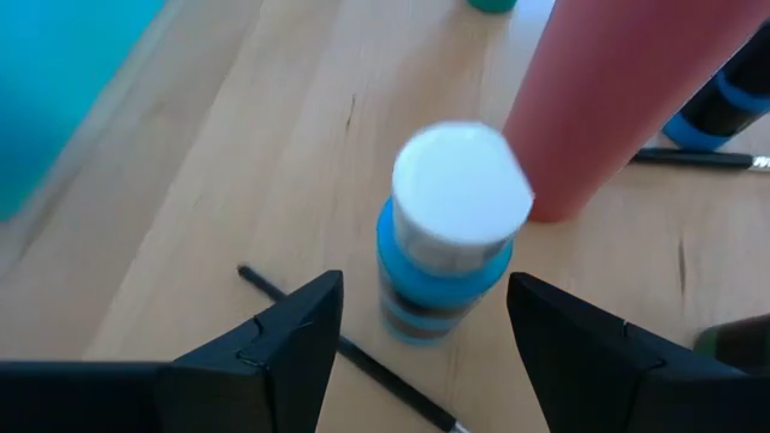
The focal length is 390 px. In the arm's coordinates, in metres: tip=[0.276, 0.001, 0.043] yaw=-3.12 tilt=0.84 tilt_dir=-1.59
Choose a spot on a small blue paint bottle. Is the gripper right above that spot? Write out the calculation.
Small blue paint bottle: pixel (448, 235)
Spot straight below the gripper: (424, 288)
Offset right in the image: about -0.002 m
Offset up in the image: about -0.005 m (measured in the arm's xy plane; from this camera angle, the point appears above the landing spot)
Image right, in the arm's axes = (cos(yaw), sin(yaw)) = (cos(-3.12), sin(-3.12)) = (-1.000, -0.022)
Image up, in the arm's axes = (-sin(yaw), cos(yaw)) = (0.022, -1.000)
Move = offset right * image right + offset up * image up = -0.002 * (-1.000, -0.022) + (-0.005) * (0.022, -1.000) = (0.002, 0.005) m
Goal = tip + move = (0.276, 0.001) + (0.002, 0.005) = (0.278, 0.006) m
Length of the move = sqrt(0.002^2 + 0.005^2) = 0.005 m
Lined up (within 0.02 m)? 0.005 < 0.02, so yes
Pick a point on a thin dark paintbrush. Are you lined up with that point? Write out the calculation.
Thin dark paintbrush: pixel (349, 354)
Spot straight below the gripper: (424, 288)
Offset right in the image: about -0.024 m
Offset up in the image: about -0.009 m
Image right, in the arm's axes = (cos(yaw), sin(yaw)) = (cos(-3.12), sin(-3.12)) = (-1.000, -0.022)
Image up, in the arm's axes = (-sin(yaw), cos(yaw)) = (0.022, -1.000)
Move = offset right * image right + offset up * image up = -0.024 * (-1.000, -0.022) + (-0.009) * (0.022, -1.000) = (0.024, 0.010) m
Goal = tip + move = (0.276, 0.001) + (0.024, 0.010) = (0.300, 0.011) m
Length of the move = sqrt(0.024^2 + 0.010^2) = 0.026 m
Lined up (within 0.02 m)? 0.026 >= 0.02, so no
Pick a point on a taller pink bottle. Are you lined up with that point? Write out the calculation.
Taller pink bottle: pixel (626, 98)
Spot straight below the gripper: (424, 288)
Offset right in the image: about 0.056 m
Offset up in the image: about 0.049 m
Image right, in the arm's axes = (cos(yaw), sin(yaw)) = (cos(-3.12), sin(-3.12)) = (-1.000, -0.022)
Image up, in the arm's axes = (-sin(yaw), cos(yaw)) = (0.022, -1.000)
Move = offset right * image right + offset up * image up = 0.056 * (-1.000, -0.022) + 0.049 * (0.022, -1.000) = (-0.055, -0.050) m
Goal = tip + move = (0.276, 0.001) + (-0.055, -0.050) = (0.221, -0.049) m
Length of the move = sqrt((-0.055)^2 + (-0.050)^2) = 0.074 m
Lined up (within 0.02 m)? 0.074 >= 0.02, so no
